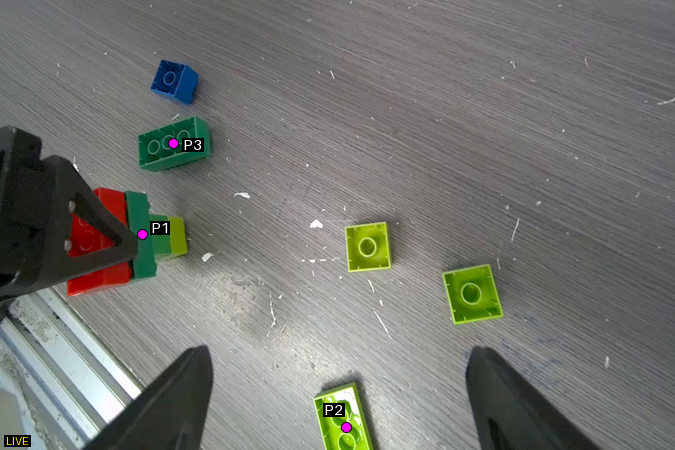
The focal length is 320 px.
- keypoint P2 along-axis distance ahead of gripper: 7.0 centimeters
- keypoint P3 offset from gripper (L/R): 16.1 centimeters to the left
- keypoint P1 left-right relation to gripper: left
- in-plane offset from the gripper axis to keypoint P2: 0.1 centimeters to the left, then 16.3 centimeters down
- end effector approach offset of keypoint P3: 21.5 centimeters
